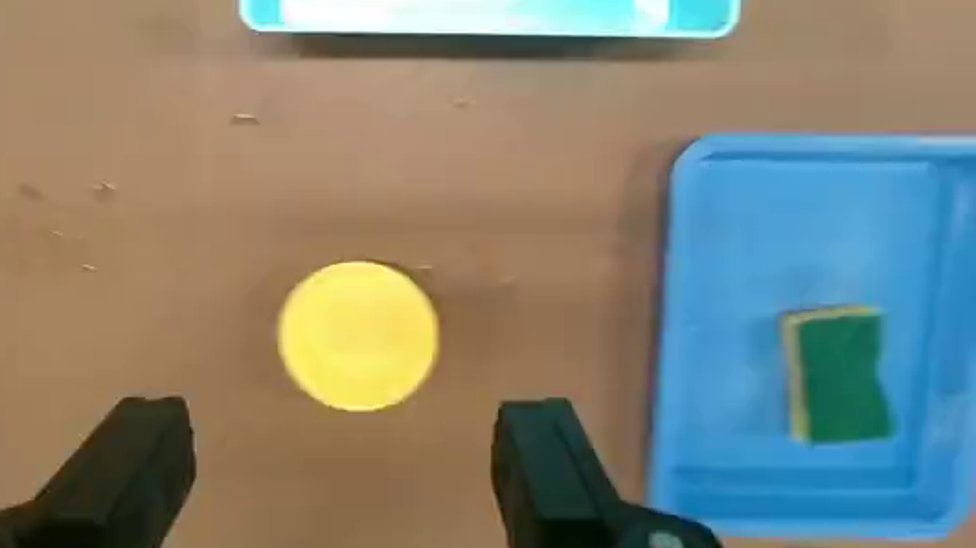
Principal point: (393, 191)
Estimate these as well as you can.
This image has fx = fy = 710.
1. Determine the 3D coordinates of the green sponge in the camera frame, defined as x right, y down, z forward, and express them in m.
(0.354, 0.170, 0.560)
